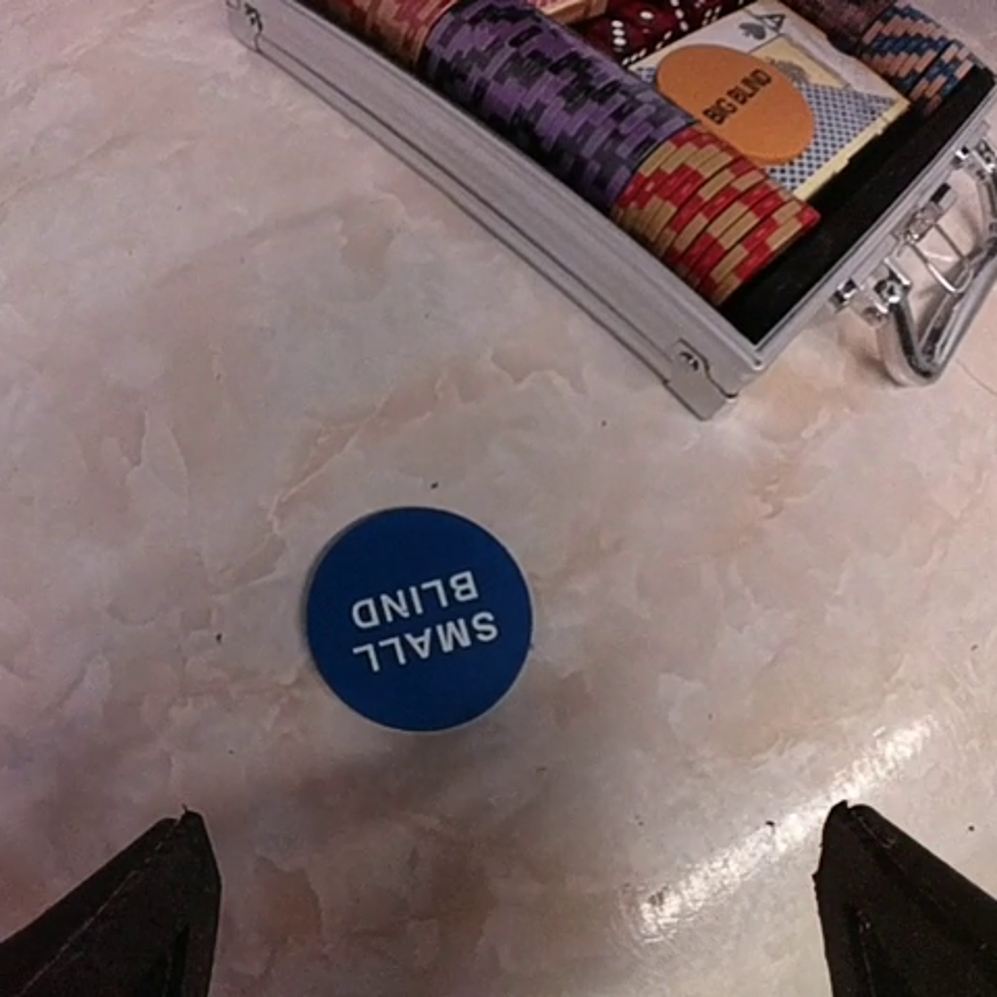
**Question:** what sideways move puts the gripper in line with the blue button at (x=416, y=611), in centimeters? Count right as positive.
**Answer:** -2.0

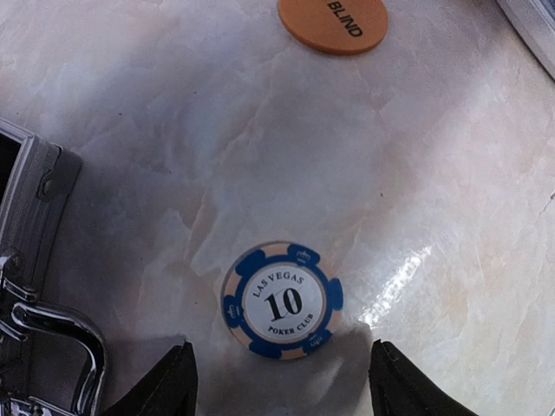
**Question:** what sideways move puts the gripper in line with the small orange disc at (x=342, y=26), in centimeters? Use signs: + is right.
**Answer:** +2.5

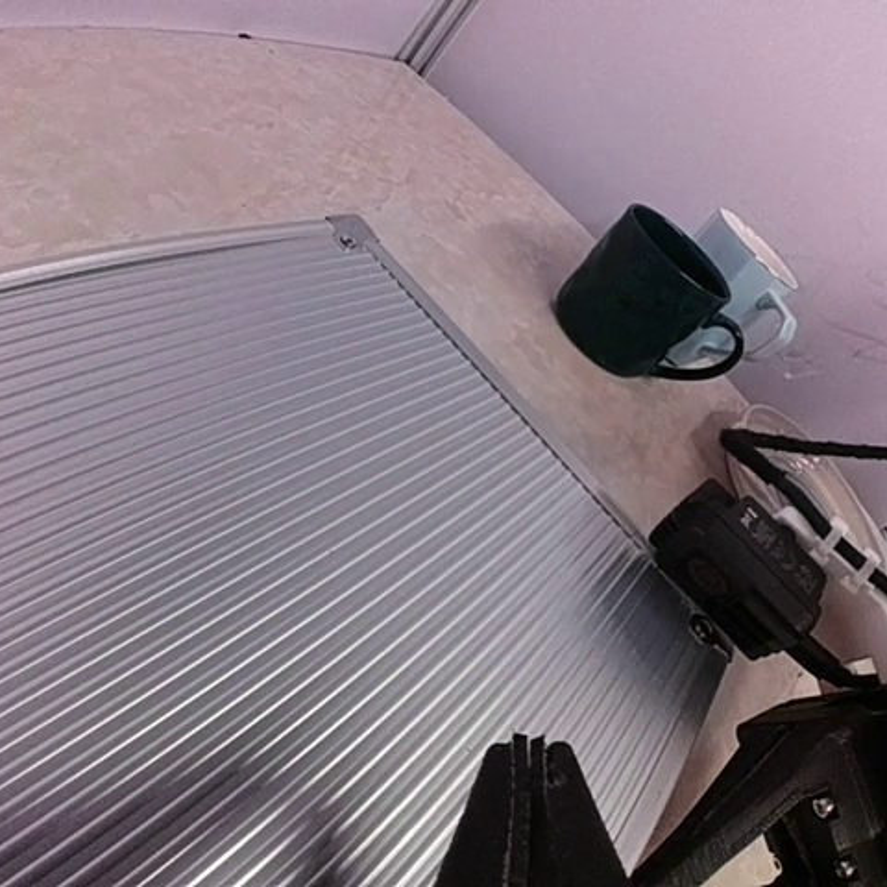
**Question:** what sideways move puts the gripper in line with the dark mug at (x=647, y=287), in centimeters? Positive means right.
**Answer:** +7.7

